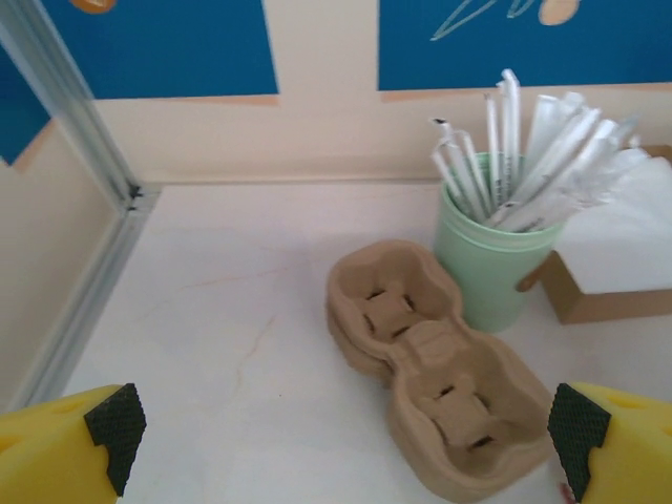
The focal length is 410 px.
depth to the spot at (x=80, y=232): 56.8 cm.
the spot at (x=266, y=481) depth: 35.3 cm.
the spot at (x=269, y=250) distance from viewpoint: 52.3 cm.
farther item, the spot at (x=327, y=216) vs the spot at (x=337, y=278): The spot at (x=327, y=216).
front-most of the spot at (x=171, y=415), the spot at (x=321, y=104): The spot at (x=171, y=415).
